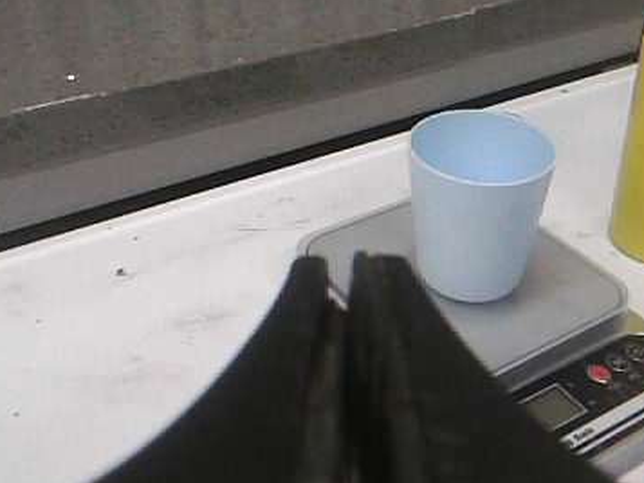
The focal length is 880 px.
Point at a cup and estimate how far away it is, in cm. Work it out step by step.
Location: (480, 163)
Edges: (482, 110), (482, 301)
Span in the image = 301 − 110 = 191 px
Real span ≈ 10.2 cm
Depth = focal length × real span / span in the image = 880 × 10.2 / 191 = 47.0 cm
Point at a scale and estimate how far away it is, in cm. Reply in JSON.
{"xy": [596, 373], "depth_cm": 45.0}
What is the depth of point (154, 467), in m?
0.068
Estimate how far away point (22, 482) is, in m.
0.414
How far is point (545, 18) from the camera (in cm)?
74.9
